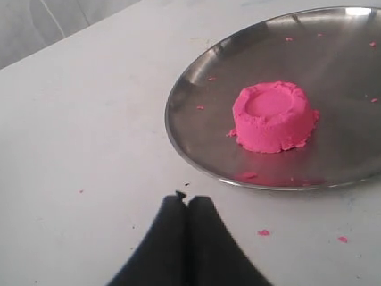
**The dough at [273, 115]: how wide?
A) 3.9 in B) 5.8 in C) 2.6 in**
C)

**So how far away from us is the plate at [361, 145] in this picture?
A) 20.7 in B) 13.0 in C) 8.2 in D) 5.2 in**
B)

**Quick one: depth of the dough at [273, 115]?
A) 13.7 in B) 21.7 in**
A)

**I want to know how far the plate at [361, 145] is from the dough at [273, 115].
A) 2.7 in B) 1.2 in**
A)

